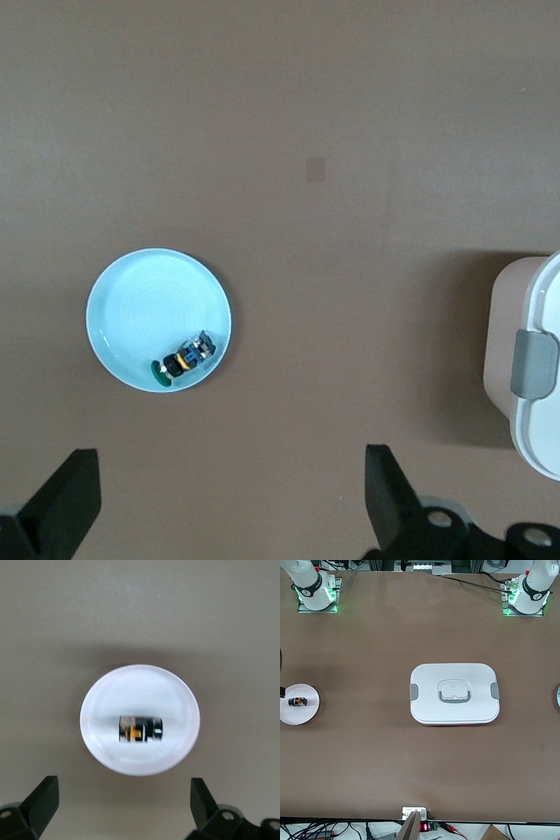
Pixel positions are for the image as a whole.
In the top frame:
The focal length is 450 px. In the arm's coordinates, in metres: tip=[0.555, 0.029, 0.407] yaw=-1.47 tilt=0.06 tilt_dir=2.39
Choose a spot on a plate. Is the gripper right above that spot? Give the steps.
Plate: at (138, 303)
Going straight down, the gripper lands at: (270, 292)
Error right in the image ≈ -0.170 m
Error up in the image ≈ -0.013 m
Image right, in the arm's axes = (cos(yaw), sin(yaw)) = (cos(-1.47), sin(-1.47)) = (0.101, -0.995)
Image up, in the arm's axes = (-sin(yaw), cos(yaw)) = (0.995, 0.101)
Move = error right · image right + error up · image up = -0.170 · (0.101, -0.995) + (-0.013) · (0.995, 0.101) = (-0.030, 0.168) m
New position = tip + move = (0.555, 0.029) + (-0.030, 0.168) = (0.525, 0.197) m
Length of the move = √((-0.030)² + 0.168²) = 0.171 m
Lined up (within 0.02 m)? 0.171 ≥ 0.02, so no
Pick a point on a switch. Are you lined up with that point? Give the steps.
Switch: at (184, 360)
Going straight down, the gripper lands at: (270, 292)
Error right in the image ≈ -0.103 m
Error up in the image ≈ -0.076 m
Image right, in the arm's axes = (cos(yaw), sin(yaw)) = (cos(-1.47), sin(-1.47)) = (0.101, -0.995)
Image up, in the arm's axes = (-sin(yaw), cos(yaw)) = (0.995, 0.101)
Move = error right · image right + error up · image up = -0.103 · (0.101, -0.995) + (-0.076) · (0.995, 0.101) = (-0.086, 0.095) m
New position = tip + move = (0.555, 0.029) + (-0.086, 0.095) = (0.469, 0.124) m
Length of the move = √((-0.086)² + 0.095²) = 0.128 m
Lined up (within 0.02 m)? 0.128 ≥ 0.02, so no
